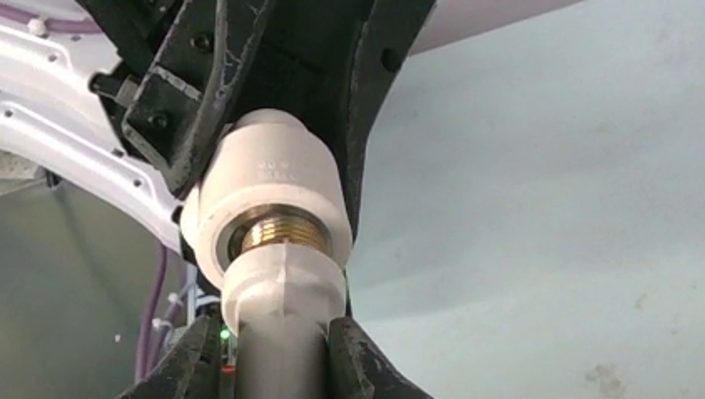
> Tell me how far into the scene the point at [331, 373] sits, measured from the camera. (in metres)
~0.125 metres
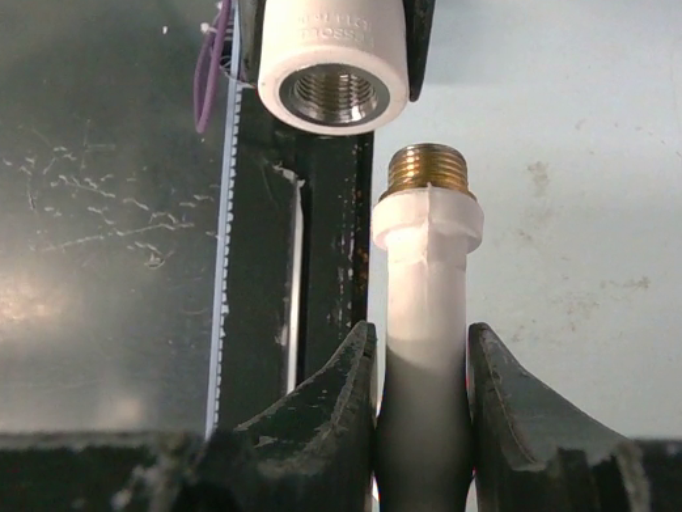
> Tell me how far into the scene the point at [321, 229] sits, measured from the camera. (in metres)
~0.553 metres
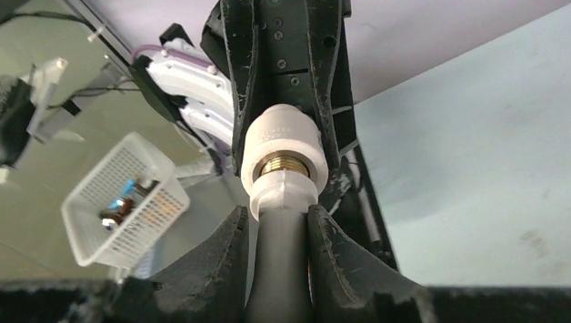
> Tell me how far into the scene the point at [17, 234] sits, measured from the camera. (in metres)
~1.386 metres
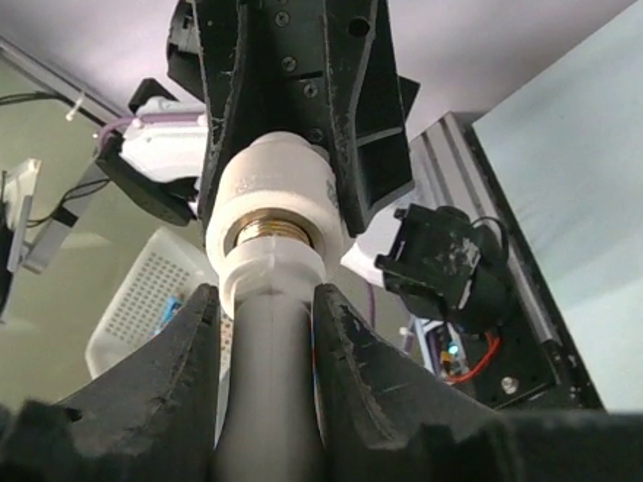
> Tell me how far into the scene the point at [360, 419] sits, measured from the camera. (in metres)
~0.074 metres
